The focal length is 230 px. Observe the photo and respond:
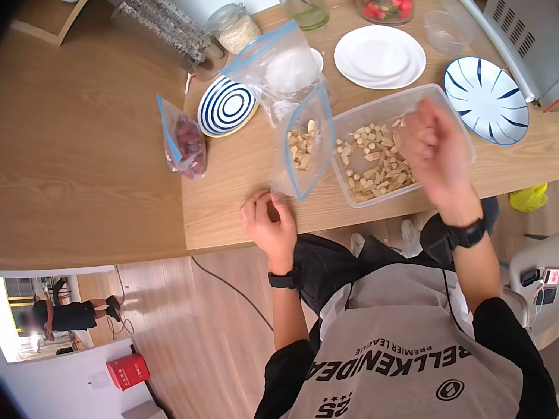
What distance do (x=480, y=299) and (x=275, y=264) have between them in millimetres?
374

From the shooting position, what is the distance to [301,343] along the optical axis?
0.403 metres

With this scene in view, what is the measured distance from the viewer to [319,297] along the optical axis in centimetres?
58.5

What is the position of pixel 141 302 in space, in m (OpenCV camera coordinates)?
(-1.487, 0.960, 1.953)

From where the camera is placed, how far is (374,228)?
1.128m

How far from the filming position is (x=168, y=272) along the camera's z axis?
1758mm

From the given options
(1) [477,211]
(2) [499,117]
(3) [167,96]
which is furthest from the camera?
(3) [167,96]

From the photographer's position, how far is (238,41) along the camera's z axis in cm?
46.2

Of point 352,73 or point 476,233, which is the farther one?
point 352,73

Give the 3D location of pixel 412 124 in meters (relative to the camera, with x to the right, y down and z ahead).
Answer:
(0.144, -0.095, 0.208)

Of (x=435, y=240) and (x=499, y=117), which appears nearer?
(x=435, y=240)

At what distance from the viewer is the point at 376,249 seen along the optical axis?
620mm

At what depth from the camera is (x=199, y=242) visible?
0.524m

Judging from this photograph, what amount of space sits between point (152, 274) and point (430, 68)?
7.714 ft

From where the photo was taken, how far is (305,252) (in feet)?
2.159

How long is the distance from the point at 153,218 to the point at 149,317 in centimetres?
208.4

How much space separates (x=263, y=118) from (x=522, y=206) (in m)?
1.353

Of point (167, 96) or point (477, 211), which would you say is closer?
point (477, 211)

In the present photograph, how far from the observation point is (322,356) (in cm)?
33.0

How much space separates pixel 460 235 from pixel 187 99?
732 millimetres

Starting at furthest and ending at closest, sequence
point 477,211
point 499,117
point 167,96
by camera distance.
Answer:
point 167,96 → point 499,117 → point 477,211

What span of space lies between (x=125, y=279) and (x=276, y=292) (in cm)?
251.8

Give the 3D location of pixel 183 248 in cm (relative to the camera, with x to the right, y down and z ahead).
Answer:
(-24.1, 9.7, 53.1)
